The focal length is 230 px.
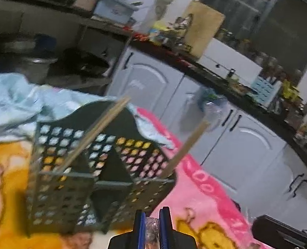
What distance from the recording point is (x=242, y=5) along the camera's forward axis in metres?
1.87

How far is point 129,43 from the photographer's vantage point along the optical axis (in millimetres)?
1487

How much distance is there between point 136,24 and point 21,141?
5.172 ft

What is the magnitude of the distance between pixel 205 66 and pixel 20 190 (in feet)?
6.16

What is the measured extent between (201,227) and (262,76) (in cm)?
175.8

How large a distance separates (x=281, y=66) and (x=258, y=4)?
64.5 centimetres

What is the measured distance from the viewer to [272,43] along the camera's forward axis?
180.6 cm

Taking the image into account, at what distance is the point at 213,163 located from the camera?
5.041ft

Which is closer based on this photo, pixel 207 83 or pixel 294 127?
pixel 207 83

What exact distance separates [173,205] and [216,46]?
175.7 cm

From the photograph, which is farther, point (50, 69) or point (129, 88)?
point (129, 88)

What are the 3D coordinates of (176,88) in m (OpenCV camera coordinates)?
(0.149, -0.237, 1.482)

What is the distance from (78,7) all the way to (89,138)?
0.86m

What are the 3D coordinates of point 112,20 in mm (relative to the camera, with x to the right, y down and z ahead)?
(-236, -631, 1250)

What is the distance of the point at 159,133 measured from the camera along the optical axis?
27.27 inches

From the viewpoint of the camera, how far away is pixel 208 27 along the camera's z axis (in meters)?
1.82

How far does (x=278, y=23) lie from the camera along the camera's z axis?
1761mm

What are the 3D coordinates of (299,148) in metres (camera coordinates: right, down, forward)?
(0.866, 0.104, 1.147)

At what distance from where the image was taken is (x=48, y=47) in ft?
3.37

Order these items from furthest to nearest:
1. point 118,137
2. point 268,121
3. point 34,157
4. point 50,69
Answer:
point 268,121 > point 50,69 > point 118,137 > point 34,157

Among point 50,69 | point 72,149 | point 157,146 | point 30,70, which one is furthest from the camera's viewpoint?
point 50,69

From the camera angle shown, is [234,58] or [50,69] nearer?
[50,69]

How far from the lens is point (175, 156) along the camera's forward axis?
0.923 ft
